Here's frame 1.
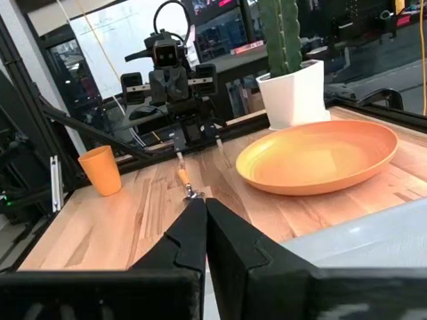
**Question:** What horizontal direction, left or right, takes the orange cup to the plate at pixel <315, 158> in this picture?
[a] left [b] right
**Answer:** b

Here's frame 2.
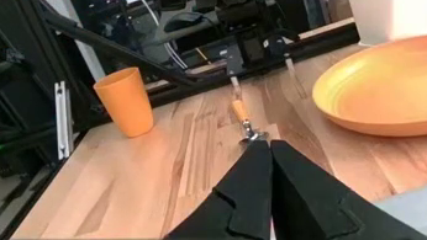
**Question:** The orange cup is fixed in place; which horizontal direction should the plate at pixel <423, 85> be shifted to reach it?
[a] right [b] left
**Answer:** b

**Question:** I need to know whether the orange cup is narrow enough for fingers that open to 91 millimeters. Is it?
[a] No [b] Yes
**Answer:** b

